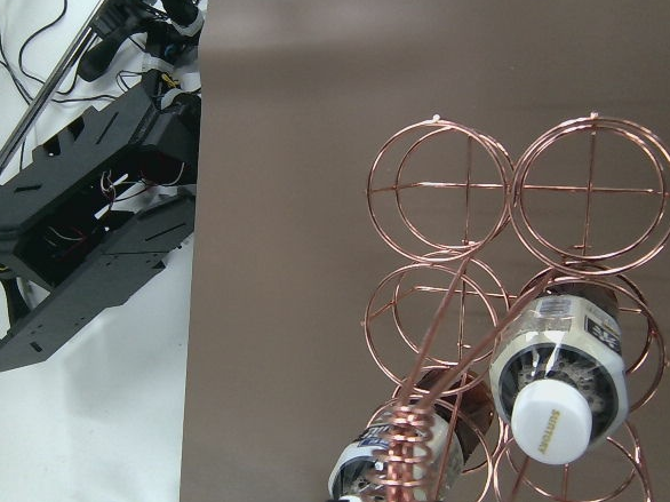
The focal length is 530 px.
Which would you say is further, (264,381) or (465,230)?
(264,381)

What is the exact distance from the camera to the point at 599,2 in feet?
1.532

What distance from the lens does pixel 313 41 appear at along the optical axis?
0.569 m

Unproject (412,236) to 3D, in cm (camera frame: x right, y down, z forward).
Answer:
(7.7, -1.5, 53.1)

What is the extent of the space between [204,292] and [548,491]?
0.412 meters

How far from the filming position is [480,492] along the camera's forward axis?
0.509 meters

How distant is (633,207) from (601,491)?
0.832ft

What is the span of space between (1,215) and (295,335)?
374 mm

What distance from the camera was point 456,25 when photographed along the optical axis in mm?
514

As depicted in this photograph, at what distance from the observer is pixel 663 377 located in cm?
45.0

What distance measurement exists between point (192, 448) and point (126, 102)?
0.426 metres

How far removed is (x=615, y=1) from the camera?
0.462m

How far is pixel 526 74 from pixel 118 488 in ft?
2.559

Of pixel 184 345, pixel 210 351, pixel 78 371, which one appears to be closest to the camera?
pixel 210 351

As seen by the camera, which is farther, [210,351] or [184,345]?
[184,345]

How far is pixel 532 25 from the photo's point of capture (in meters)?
0.488

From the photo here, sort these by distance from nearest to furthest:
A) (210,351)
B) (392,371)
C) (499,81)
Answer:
(499,81) < (392,371) < (210,351)

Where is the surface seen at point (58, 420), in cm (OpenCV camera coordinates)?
(-42.9, 26.3, 83.8)

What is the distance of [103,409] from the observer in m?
0.806

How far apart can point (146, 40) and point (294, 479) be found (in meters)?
0.595

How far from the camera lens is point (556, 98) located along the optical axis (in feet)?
1.579

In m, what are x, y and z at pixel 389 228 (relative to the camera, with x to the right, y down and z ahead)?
(0.055, -0.023, 0.540)

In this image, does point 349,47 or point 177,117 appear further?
point 177,117
